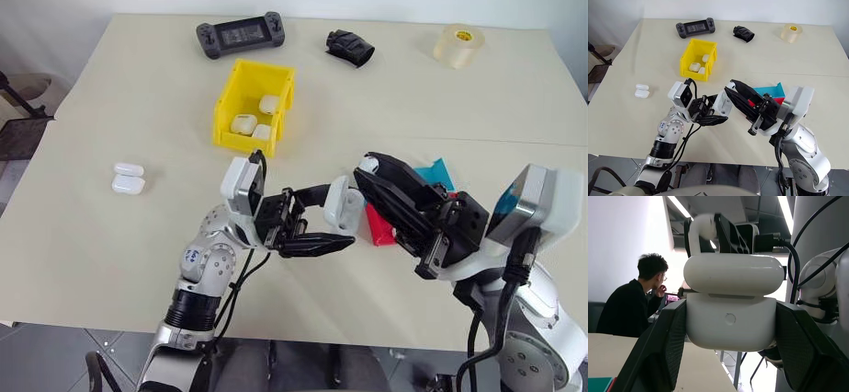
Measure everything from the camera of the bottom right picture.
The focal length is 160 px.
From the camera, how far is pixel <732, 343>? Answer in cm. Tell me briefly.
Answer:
The distance between the lens and pixel <732, 343> is 8.4 cm.
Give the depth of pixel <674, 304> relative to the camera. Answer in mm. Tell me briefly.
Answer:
From where the picture was taken, pixel <674, 304> is about 91 mm away.
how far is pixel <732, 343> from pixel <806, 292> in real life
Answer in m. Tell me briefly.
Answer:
The distance of pixel <806, 292> from pixel <732, 343> is about 0.263 m.
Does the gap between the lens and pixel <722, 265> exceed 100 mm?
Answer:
No
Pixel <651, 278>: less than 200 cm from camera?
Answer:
Yes
